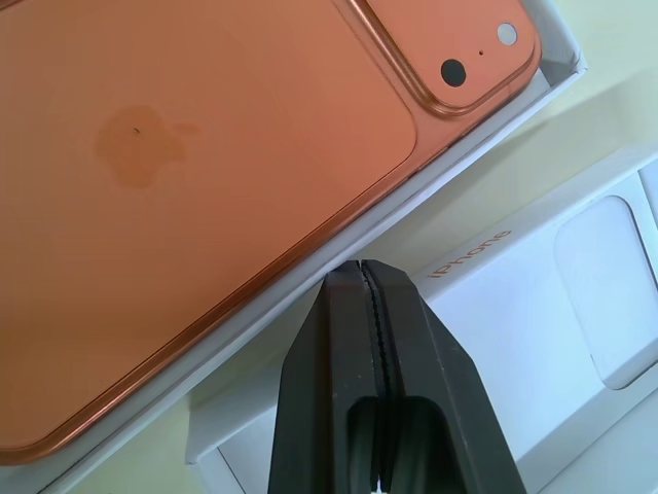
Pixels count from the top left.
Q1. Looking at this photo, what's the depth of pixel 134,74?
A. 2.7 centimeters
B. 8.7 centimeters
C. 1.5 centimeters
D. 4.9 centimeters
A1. B

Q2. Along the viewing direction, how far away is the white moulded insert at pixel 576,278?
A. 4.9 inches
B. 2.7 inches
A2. A

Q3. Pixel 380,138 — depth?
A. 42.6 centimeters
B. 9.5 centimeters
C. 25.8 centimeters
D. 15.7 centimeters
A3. B

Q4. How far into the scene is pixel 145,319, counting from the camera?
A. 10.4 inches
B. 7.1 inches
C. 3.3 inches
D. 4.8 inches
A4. C

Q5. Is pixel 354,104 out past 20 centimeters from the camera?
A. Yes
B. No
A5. B

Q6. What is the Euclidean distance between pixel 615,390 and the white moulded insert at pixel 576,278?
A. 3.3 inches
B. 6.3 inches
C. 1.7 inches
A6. C

